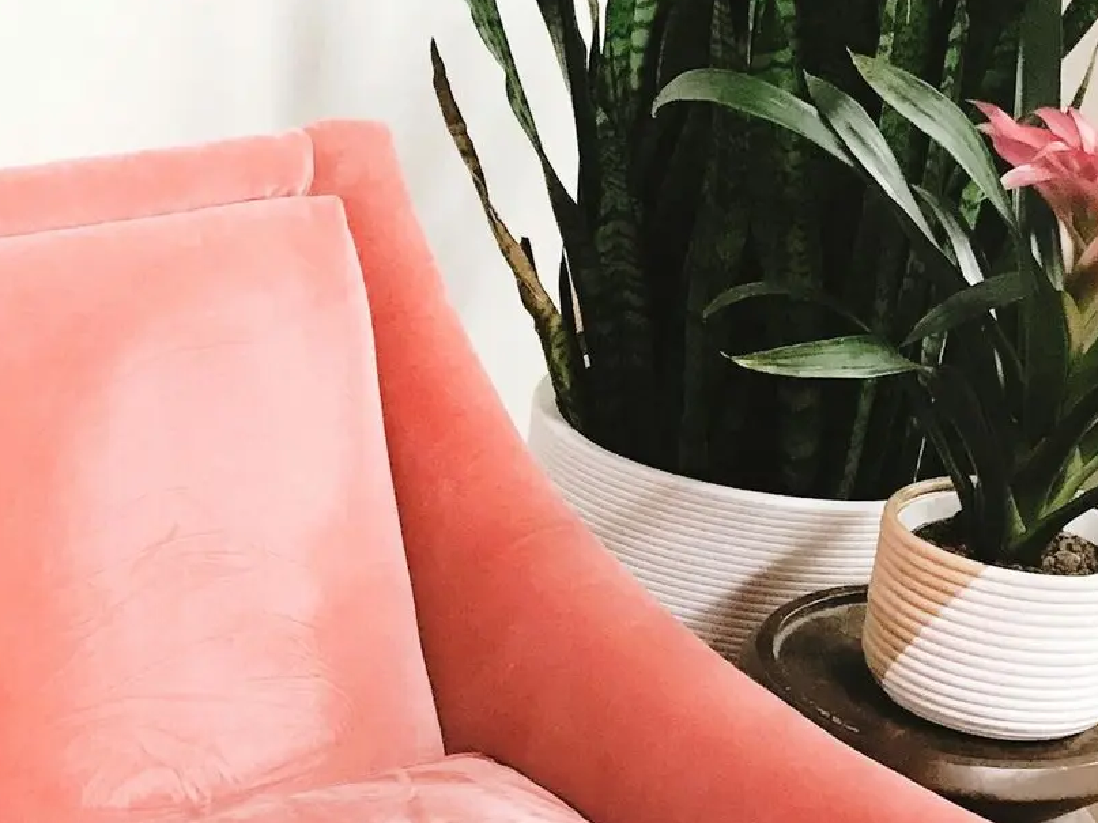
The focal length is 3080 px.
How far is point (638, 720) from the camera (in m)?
2.198
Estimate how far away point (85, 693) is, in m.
2.149
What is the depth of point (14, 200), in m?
2.175
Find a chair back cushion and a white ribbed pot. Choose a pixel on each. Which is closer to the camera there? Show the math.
Chair back cushion: pixel (108, 513), depth ≈ 215.3 cm
White ribbed pot: pixel (705, 531), depth ≈ 257.8 cm
Depths: 215.3 < 257.8
Answer: chair back cushion
